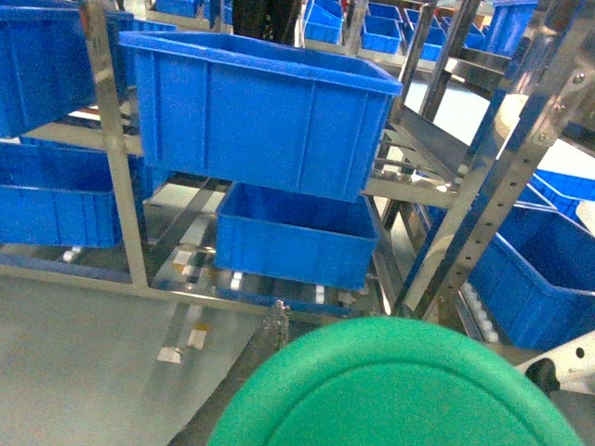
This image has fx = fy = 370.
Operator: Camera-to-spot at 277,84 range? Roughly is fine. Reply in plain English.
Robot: 47 centimeters or so.
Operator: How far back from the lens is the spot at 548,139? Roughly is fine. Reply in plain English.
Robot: The camera is 65 centimeters from the spot at 548,139.
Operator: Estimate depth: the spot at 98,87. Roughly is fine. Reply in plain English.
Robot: The depth is 60 centimeters.
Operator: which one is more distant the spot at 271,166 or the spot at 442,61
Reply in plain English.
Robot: Farther: the spot at 442,61
